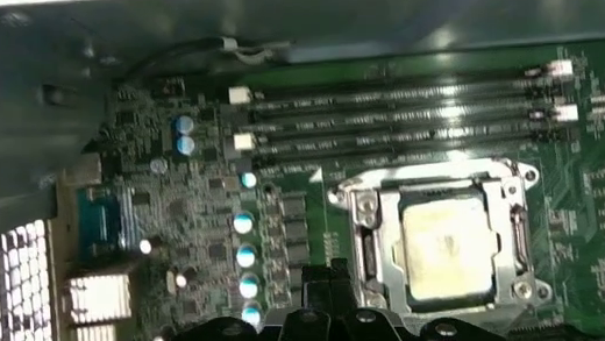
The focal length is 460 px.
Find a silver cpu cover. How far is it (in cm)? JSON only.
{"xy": [439, 227], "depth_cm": 21.1}
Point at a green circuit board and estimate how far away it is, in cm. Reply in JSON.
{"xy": [599, 203], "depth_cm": 22.4}
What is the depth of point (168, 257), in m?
0.211
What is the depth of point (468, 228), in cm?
21.2
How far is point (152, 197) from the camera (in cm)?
21.3
